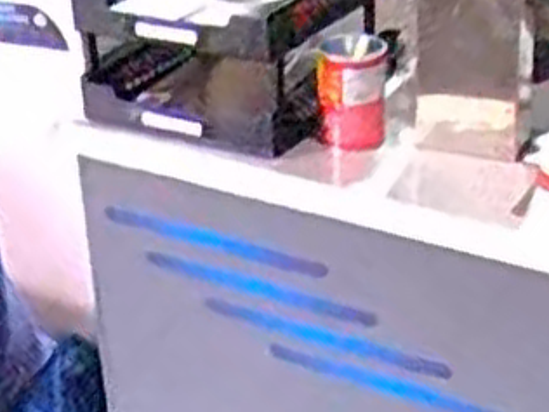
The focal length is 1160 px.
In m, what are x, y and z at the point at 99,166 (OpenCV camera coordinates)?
(-0.201, -0.046, 1.329)

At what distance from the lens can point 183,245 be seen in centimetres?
130.9

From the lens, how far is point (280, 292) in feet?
4.116

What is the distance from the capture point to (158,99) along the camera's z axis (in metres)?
1.240

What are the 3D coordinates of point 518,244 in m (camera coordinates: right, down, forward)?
(0.214, 0.033, 1.042)

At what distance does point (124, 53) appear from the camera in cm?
123.5

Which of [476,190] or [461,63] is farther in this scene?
[461,63]

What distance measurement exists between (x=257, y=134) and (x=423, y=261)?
21.5 centimetres

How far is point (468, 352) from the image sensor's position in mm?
1154

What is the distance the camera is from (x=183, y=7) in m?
1.173

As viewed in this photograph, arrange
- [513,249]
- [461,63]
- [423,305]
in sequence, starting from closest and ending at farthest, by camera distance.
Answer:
[513,249], [423,305], [461,63]

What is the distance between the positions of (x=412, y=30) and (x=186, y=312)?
1.367ft

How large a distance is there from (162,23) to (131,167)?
194 millimetres

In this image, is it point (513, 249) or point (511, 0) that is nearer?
point (513, 249)

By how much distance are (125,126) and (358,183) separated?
0.278m

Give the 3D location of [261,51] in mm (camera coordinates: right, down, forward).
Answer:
(-13, -152, 1144)

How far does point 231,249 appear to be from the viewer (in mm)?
1263

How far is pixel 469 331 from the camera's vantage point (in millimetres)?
1138

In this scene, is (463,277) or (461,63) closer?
(463,277)

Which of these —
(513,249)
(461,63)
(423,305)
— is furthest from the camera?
(461,63)

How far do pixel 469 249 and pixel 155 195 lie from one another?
0.383 m

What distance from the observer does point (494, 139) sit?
125.2cm

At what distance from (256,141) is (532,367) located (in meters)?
0.348
